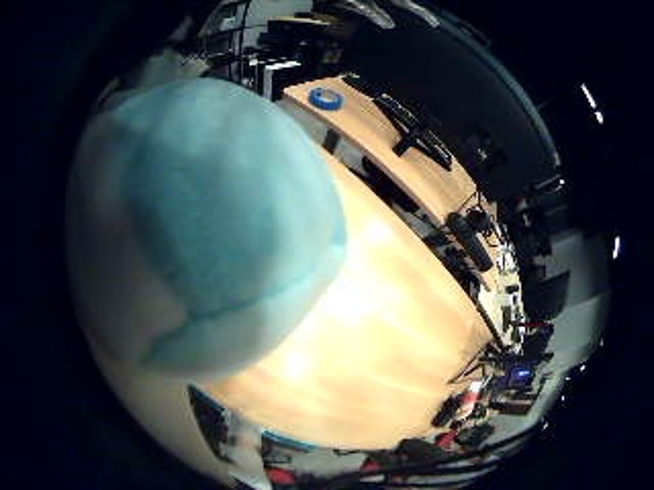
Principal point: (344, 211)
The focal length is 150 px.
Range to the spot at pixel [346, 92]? 520 millimetres
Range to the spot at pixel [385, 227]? 441 millimetres
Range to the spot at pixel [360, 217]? 424 millimetres
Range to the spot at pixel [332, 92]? 444 millimetres
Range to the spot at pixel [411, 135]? 412 millimetres
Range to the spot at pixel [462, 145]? 385 millimetres
